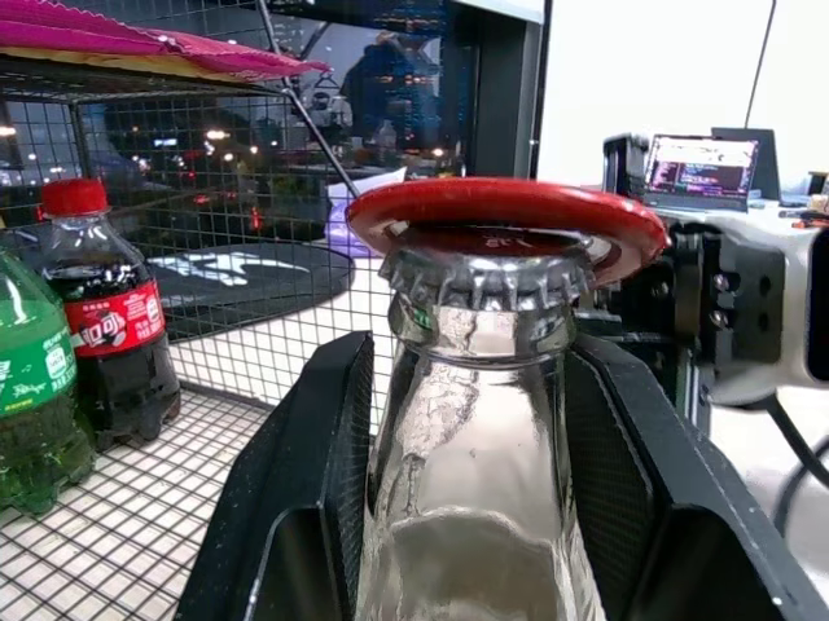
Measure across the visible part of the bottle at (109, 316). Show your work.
Actual size ≈ 15.8 cm
Endpoints: (71, 180), (144, 439)
Size in the image = √((144 − 71)² + (439 − 180)²) = 269 px
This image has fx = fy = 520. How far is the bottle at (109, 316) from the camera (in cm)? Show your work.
Depth = focal length × actual size / size in the image = 520 × 15.8 / 269 = 30.5 cm
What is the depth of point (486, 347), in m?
0.080
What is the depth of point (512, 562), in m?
0.092
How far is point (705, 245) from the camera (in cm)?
14.3
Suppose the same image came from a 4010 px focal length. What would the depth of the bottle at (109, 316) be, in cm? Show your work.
Depth = focal length × actual size / size in the image = 4010 × 15.8 / 269 = 235.5 cm
